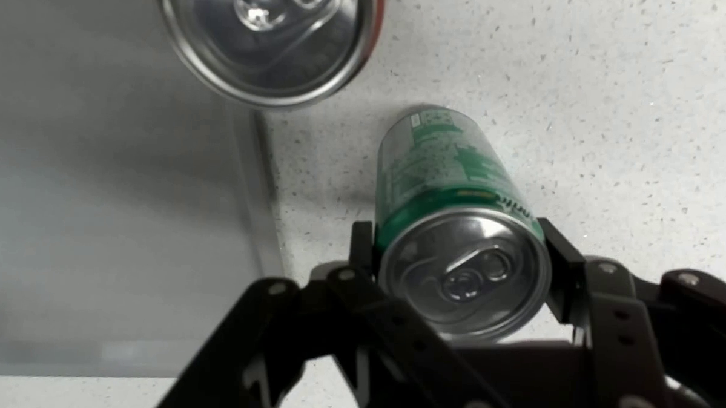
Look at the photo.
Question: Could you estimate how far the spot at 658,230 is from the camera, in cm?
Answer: approx. 24.2 centimetres

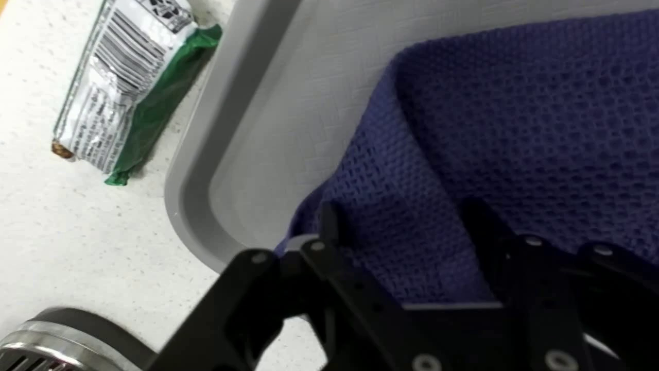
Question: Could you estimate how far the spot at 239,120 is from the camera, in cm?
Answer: approx. 19.1 centimetres

